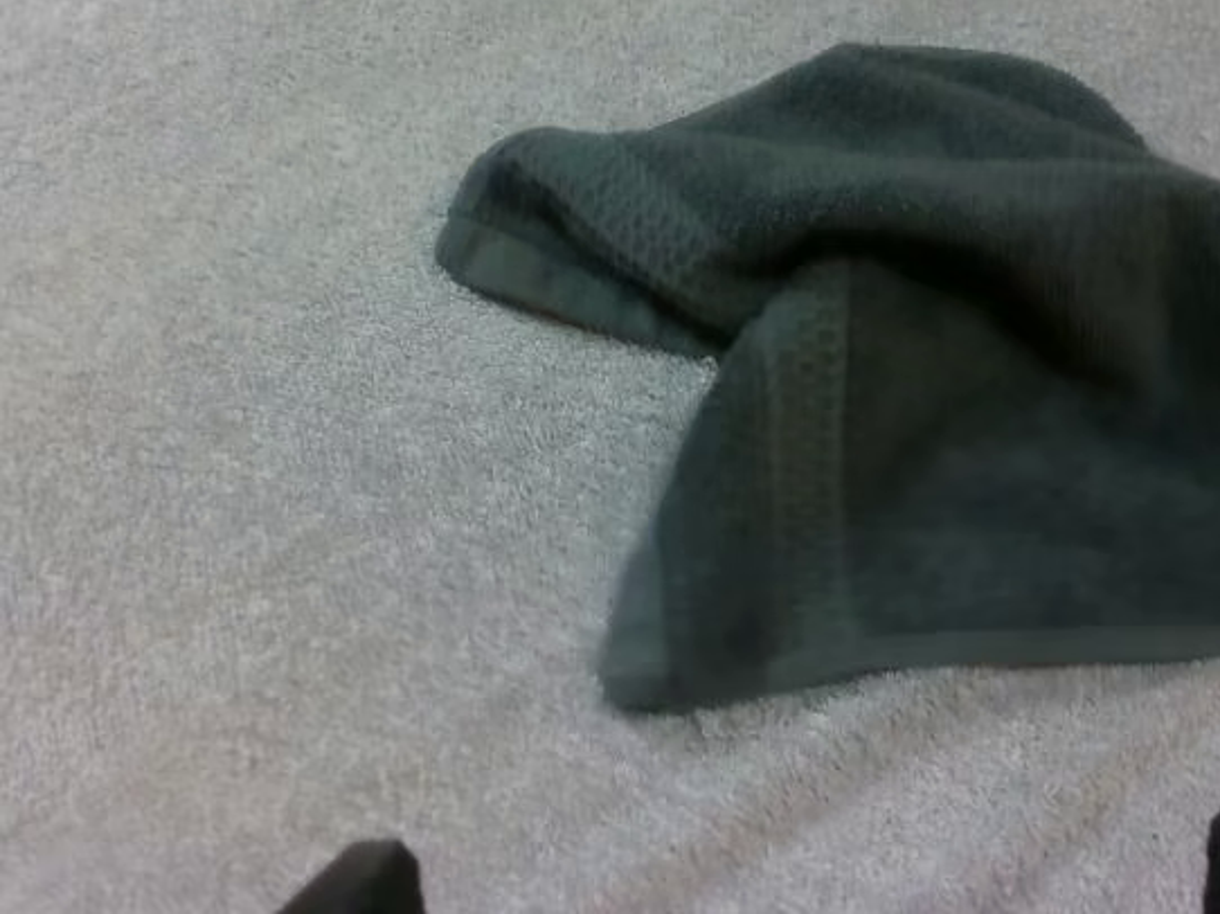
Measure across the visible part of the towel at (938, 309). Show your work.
Real size ≈ 18.4 cm
Opposite edges: (915, 48), (970, 665)
Apparent size = sqrt((970 - 915)^2 + (665 - 48)^2) = 619 px
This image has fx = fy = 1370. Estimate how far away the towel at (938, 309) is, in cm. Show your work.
Distance from the camera = focal length * real size / apparent size = 1370 * 18.4 / 619 = 40.7 cm
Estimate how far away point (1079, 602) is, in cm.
36.3
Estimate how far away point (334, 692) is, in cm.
31.7
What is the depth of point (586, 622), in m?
0.33
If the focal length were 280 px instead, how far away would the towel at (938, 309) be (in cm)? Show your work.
Distance from the camera = focal length * real size / apparent size = 280 * 18.4 / 619 = 8.3 cm
